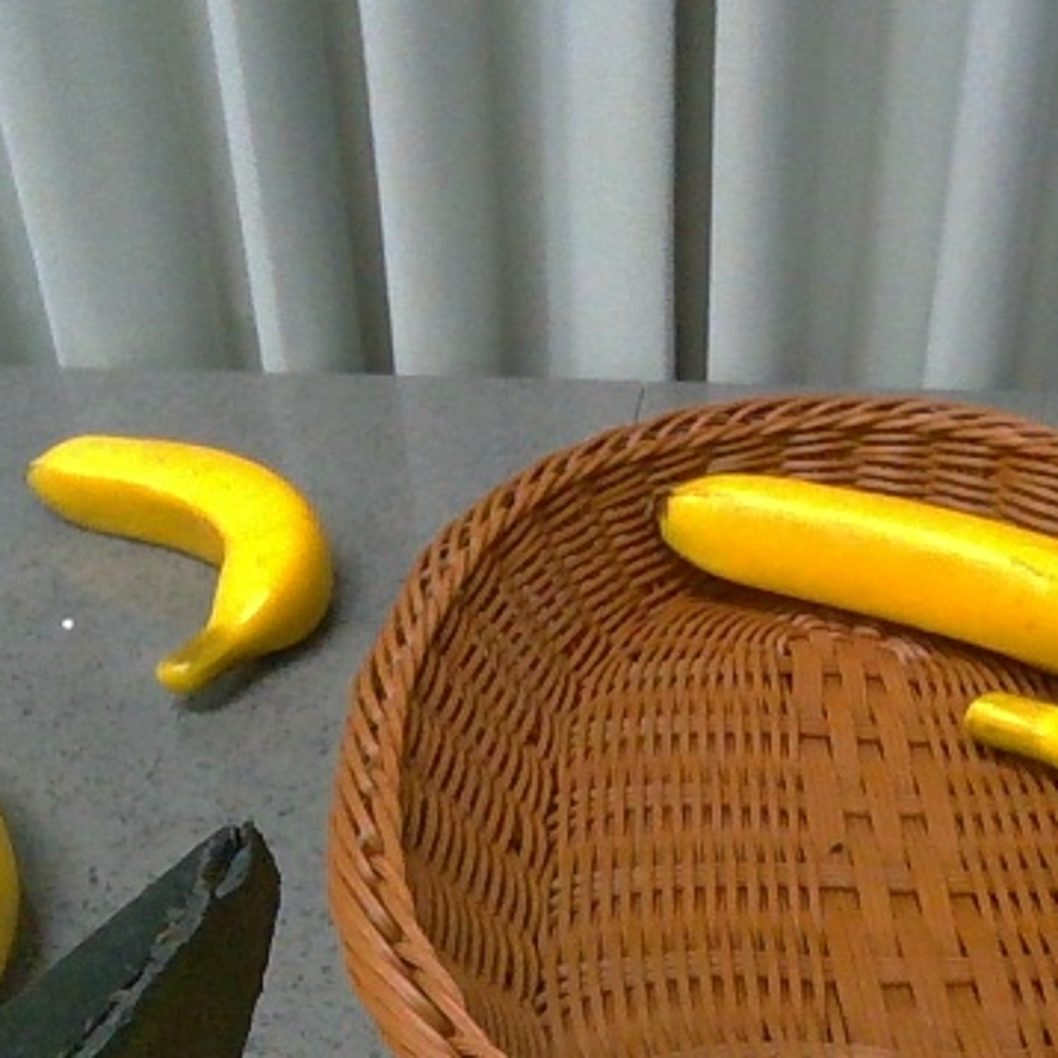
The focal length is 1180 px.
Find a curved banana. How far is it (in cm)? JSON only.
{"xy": [1053, 604], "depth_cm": 34.2}
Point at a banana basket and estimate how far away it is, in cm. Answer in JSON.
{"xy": [746, 964], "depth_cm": 27.6}
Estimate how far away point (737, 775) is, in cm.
33.5
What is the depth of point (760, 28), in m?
0.552
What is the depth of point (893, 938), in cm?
28.4
